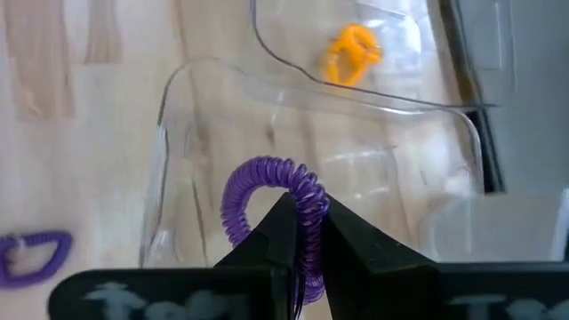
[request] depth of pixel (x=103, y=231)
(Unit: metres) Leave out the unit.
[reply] 0.246
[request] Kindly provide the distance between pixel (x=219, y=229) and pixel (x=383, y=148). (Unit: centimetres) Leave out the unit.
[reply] 21.0
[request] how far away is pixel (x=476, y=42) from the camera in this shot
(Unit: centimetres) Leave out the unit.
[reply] 40.6
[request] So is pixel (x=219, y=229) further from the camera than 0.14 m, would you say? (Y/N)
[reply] Y
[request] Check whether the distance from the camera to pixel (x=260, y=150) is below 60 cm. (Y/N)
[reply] Y
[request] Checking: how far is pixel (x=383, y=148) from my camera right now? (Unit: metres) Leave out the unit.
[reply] 0.346
